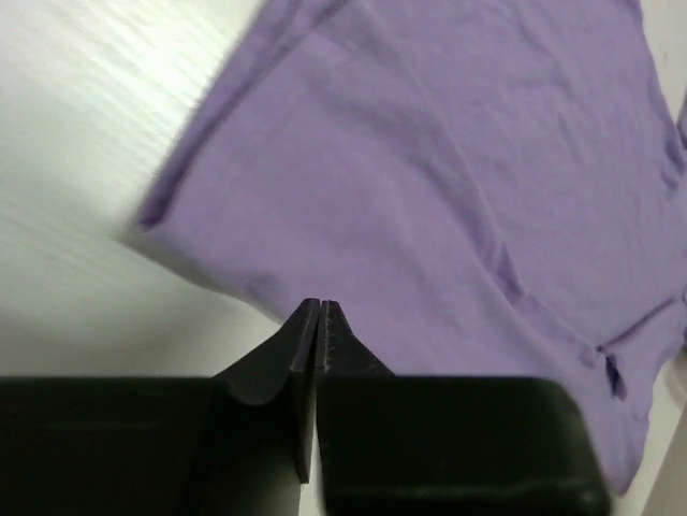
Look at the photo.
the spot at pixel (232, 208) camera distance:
0.173 m.
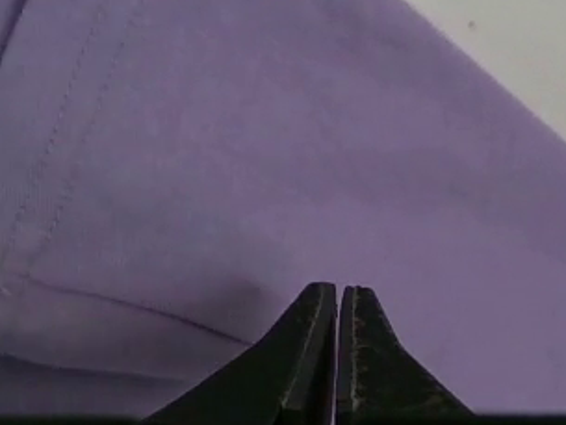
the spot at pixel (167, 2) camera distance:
0.164 m.
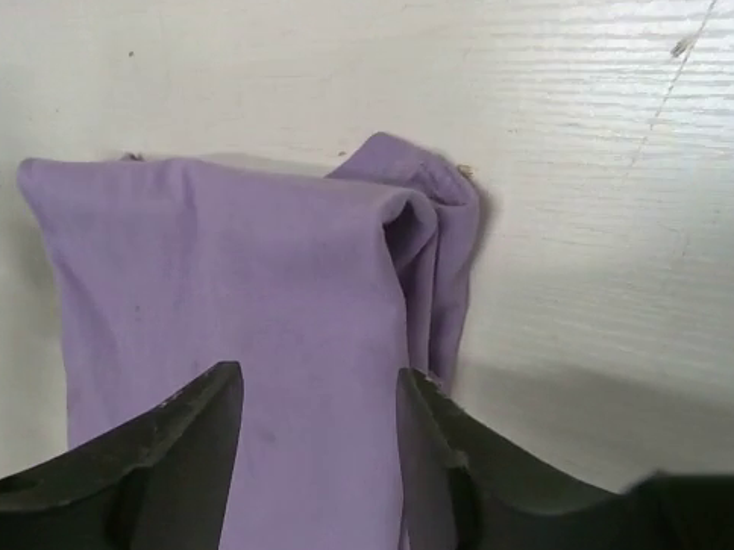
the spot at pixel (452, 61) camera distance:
0.214 m.
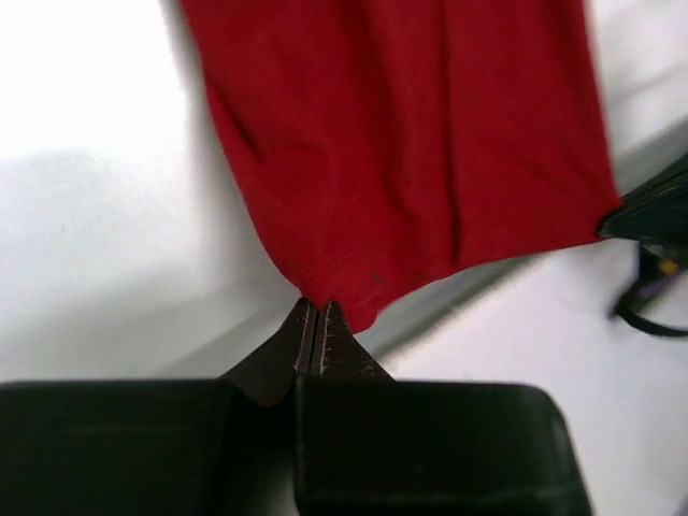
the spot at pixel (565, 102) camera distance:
0.242 m.
